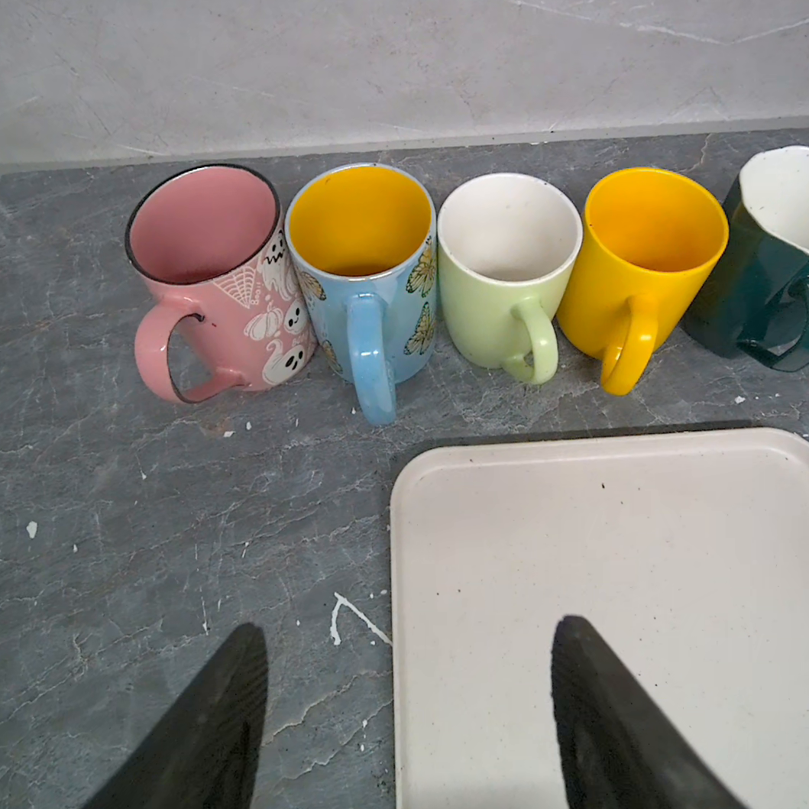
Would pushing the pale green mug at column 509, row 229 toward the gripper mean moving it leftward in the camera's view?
yes

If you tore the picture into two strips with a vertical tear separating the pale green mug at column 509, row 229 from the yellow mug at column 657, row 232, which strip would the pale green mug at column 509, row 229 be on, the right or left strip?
left

